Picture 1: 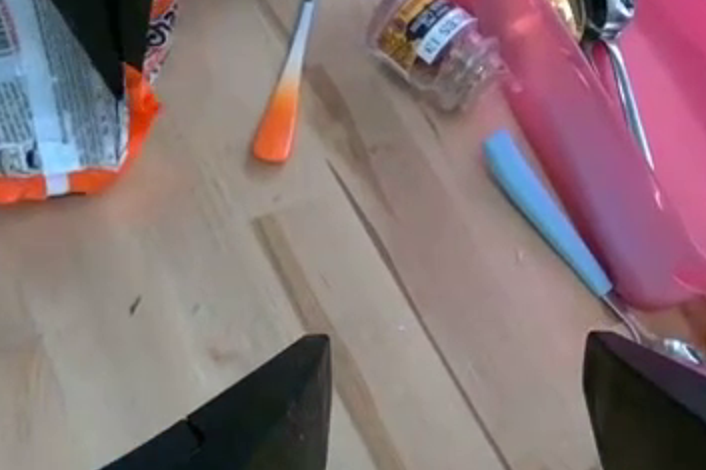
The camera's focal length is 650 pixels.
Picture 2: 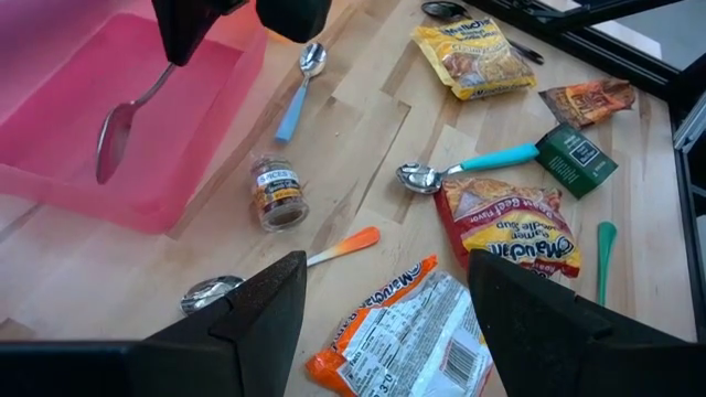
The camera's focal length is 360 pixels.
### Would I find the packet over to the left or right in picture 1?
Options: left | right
left

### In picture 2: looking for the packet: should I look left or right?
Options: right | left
right

